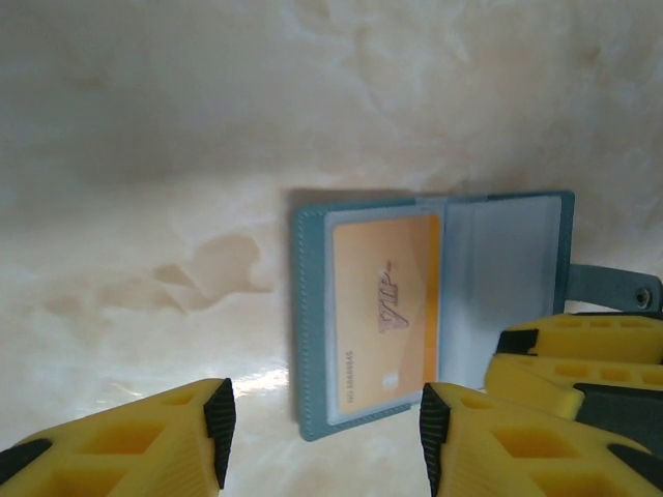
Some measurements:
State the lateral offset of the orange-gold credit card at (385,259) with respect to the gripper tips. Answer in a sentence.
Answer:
The side-to-side move that centers the gripper on the orange-gold credit card at (385,259) is 2.5 cm to the right.
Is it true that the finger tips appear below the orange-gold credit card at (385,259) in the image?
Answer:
Yes.
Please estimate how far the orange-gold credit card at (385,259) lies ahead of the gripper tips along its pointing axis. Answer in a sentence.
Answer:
Along where the gripper points, the separation between its tips and the orange-gold credit card at (385,259) is 8.9 cm.
